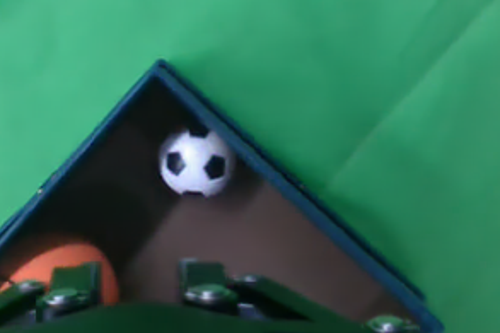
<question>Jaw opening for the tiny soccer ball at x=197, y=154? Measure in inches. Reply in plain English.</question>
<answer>The breadth of the tiny soccer ball at x=197, y=154 is about 1.3 in.</answer>
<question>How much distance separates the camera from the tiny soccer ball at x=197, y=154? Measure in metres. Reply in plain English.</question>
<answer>The distance between the lens and the tiny soccer ball at x=197, y=154 is 0.331 m.</answer>
